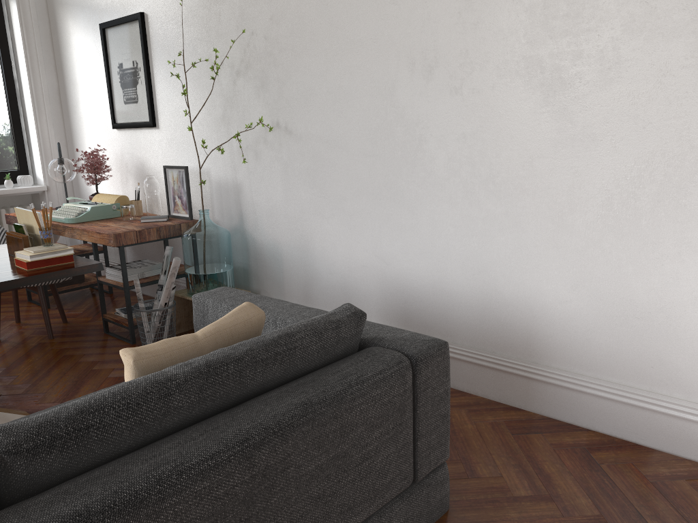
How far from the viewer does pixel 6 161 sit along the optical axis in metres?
5.56

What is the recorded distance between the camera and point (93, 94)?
513 cm

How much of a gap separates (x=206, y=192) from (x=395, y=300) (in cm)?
177

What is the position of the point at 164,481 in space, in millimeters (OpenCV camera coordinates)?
(-388, 435, 1271)

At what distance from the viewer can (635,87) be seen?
231 centimetres

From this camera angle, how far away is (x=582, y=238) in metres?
2.57

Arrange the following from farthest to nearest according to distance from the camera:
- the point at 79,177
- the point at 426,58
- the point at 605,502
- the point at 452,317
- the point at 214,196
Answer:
the point at 79,177 → the point at 214,196 → the point at 452,317 → the point at 426,58 → the point at 605,502

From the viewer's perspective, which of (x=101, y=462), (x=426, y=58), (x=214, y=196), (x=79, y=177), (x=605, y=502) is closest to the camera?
(x=101, y=462)

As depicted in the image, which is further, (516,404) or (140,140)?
(140,140)

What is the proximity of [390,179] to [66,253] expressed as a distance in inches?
65.0

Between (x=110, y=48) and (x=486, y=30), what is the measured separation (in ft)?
11.0

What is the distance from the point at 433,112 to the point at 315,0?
99 centimetres

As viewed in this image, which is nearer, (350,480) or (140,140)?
(350,480)

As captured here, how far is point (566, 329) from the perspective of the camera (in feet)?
8.86

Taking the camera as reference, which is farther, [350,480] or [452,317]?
[452,317]

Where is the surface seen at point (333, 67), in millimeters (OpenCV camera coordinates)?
(-84, -1135, 3301)

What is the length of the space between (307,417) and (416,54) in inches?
80.3

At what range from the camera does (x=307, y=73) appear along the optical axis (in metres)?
3.44

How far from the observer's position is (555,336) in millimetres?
2745

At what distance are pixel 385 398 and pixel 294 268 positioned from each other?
2150 mm

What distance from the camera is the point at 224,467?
4.49ft

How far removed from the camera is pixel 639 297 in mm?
2463

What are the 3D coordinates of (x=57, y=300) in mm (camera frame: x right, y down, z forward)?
(-2123, 189, 4402)
